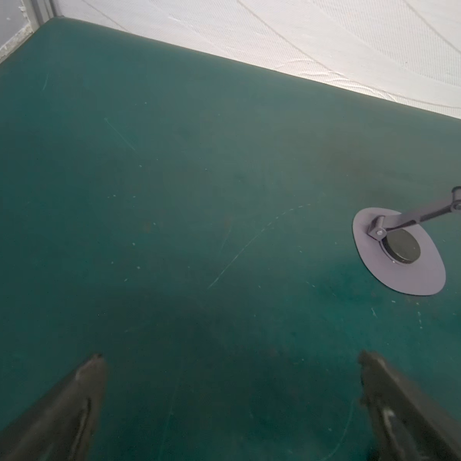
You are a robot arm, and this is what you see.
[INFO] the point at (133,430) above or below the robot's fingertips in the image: below
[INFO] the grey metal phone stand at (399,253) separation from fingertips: 19.3 cm
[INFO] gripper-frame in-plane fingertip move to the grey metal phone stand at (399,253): right by 14.5 cm and down by 3.4 cm
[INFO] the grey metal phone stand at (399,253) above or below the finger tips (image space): above
